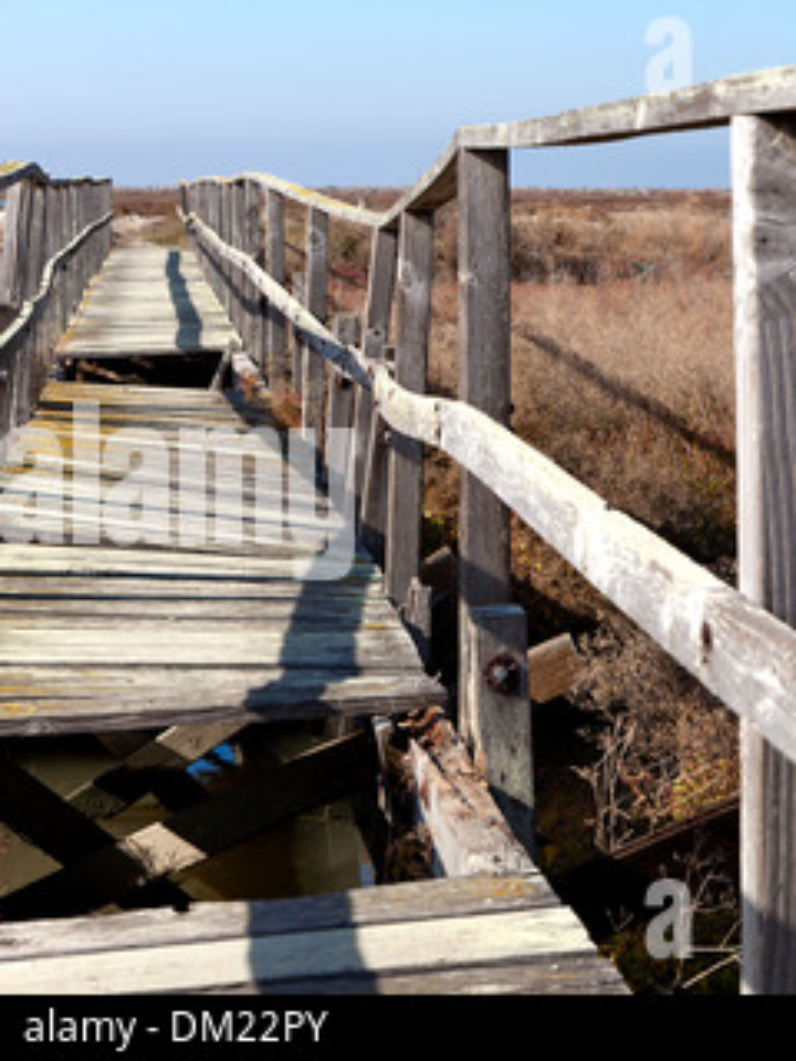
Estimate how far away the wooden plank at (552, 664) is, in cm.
448.8
